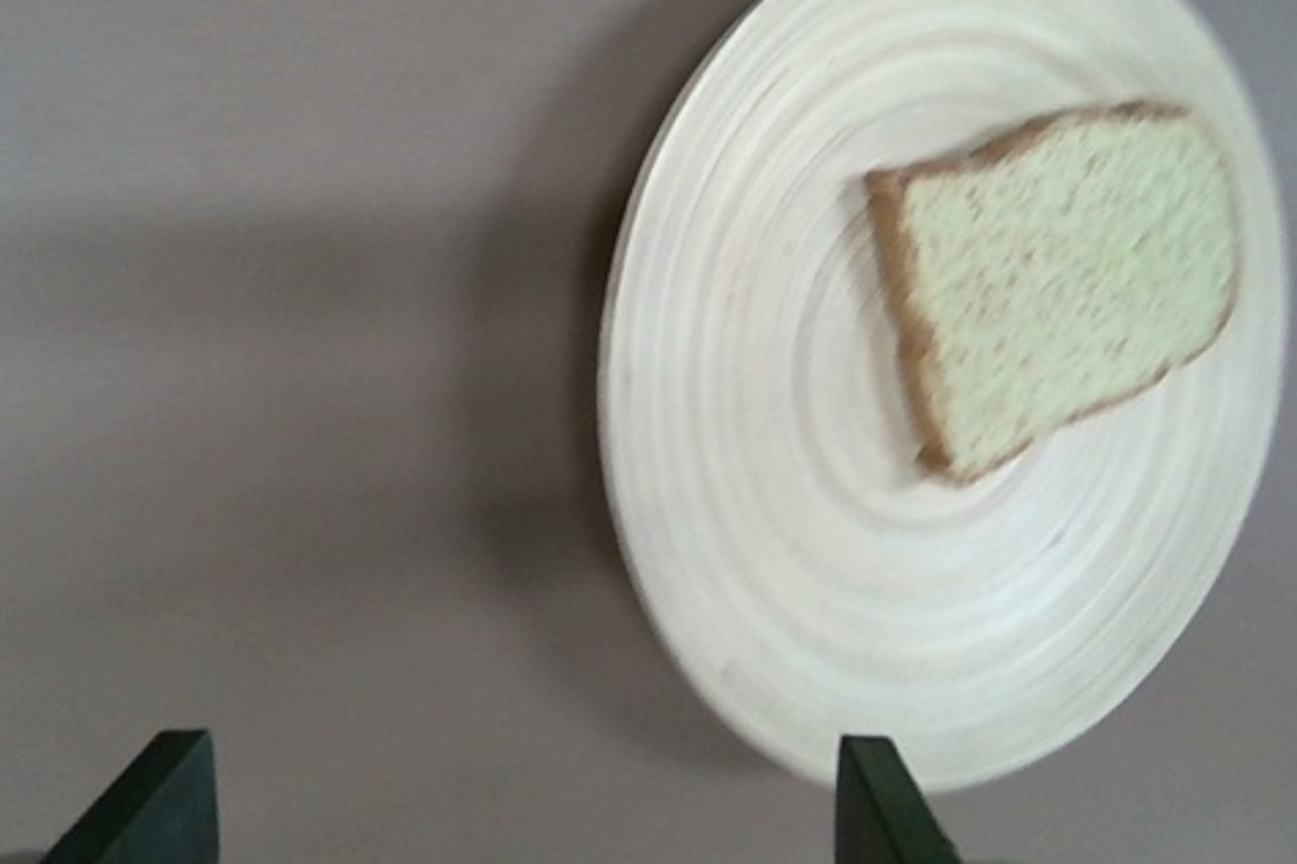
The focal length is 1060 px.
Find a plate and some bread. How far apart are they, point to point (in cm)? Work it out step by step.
Plate: pixel (835, 592), depth ≈ 38.0 cm
Bread: pixel (1058, 263), depth ≈ 38.5 cm
Difference in the image plane ≈ 14.6 cm
Depth difference = 38.5 - 38.0 = 0.5 cm
Total distance = sqrt(difference in the image plane^2 + depth difference^2) = sqrt(14.6^2 + 0.5^2) = 14.6 cm
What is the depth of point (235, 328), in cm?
29.9
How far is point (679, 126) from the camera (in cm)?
30.3
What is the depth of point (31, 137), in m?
0.271
